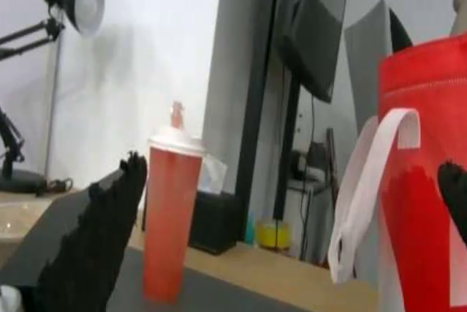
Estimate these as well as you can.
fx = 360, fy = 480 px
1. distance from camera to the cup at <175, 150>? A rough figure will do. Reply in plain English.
Along the camera's viewing axis, the cup at <175, 150> is 50 cm out.
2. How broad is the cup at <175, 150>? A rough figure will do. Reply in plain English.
To grasp the cup at <175, 150>, the gripper must open about 7 cm.
